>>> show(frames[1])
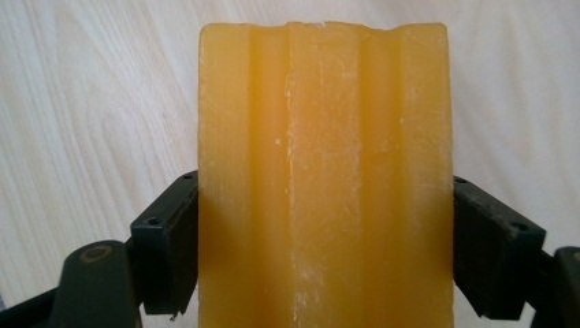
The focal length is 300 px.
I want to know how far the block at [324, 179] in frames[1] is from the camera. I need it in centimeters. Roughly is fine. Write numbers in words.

eight centimetres

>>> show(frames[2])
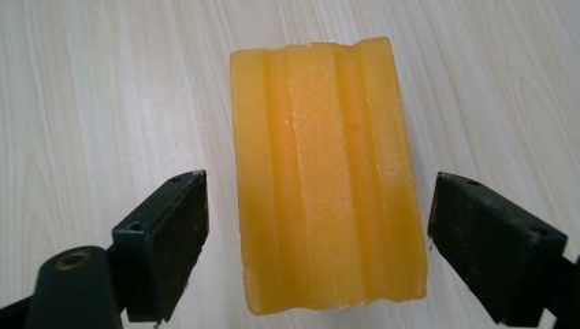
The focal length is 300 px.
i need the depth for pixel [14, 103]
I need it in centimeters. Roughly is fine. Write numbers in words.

twenty-one centimetres

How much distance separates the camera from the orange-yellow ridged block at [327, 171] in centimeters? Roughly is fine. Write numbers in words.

twelve centimetres

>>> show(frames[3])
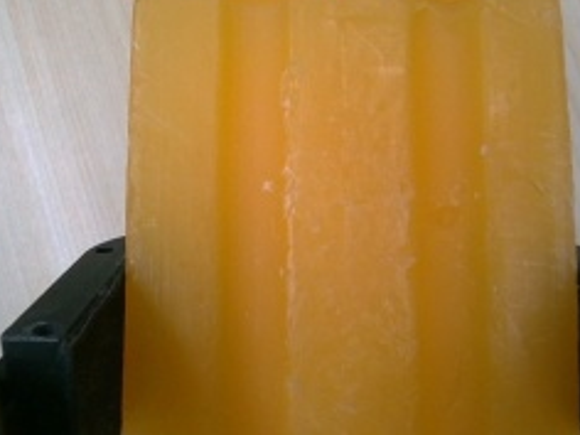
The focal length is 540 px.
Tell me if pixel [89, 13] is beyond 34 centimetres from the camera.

no

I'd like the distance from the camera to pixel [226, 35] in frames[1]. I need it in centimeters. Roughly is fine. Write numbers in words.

eight centimetres

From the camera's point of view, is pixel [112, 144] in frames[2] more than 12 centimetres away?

yes

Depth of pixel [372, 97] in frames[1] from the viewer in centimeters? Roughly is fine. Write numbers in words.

eight centimetres

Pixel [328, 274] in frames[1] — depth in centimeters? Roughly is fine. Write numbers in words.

eight centimetres

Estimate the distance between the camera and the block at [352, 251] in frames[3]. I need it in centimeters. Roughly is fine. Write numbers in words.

eight centimetres

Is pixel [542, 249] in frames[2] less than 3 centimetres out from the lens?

no

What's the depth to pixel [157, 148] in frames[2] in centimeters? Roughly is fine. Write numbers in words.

twenty centimetres

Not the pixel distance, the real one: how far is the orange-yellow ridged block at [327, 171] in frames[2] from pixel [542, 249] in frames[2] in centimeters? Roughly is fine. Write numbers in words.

seven centimetres

